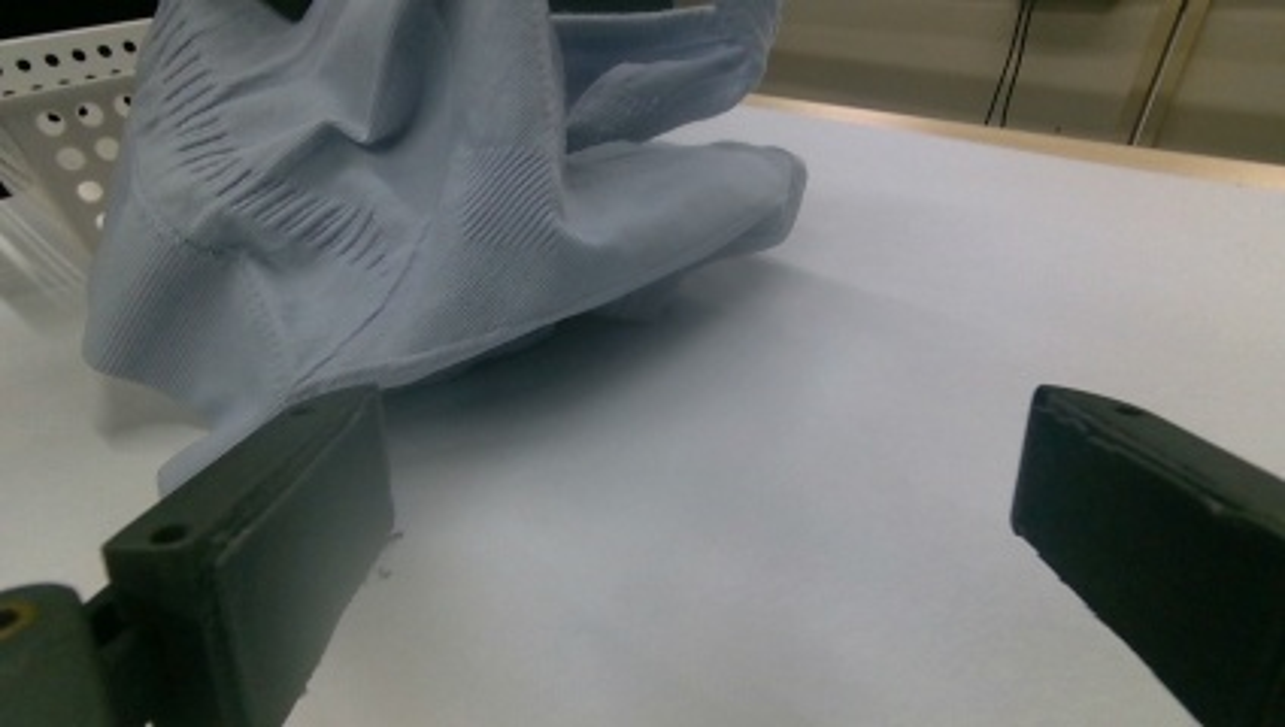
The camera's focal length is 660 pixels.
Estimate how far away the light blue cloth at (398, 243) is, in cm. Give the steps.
Real span ≈ 22.1 cm
Edge pixels: (104, 243), (774, 243)
Apparent span = 774 - 104 = 670 px
Distance from the camera = focal length * real span / apparent span = 660 * 22.1 / 670 = 21.8 cm
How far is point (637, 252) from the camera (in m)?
0.195
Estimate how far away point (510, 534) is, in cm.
17.8
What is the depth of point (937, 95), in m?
1.367
